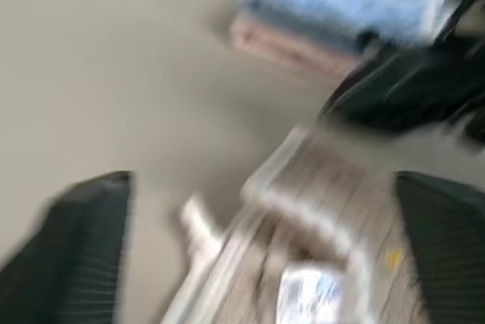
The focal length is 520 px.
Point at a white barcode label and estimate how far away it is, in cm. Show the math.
Pixel: (310, 287)
Edge pixels: (279, 297), (342, 299)
Size in the image = √((342 − 279)² + (299 − 297)²) = 63 px
Real size ≈ 2.5 cm
Distance from the camera = focal length × real size / size in the image = 520 × 2.5 / 63 = 20.6 cm
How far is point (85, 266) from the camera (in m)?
0.072
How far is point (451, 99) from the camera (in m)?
0.200
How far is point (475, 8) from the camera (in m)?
0.203
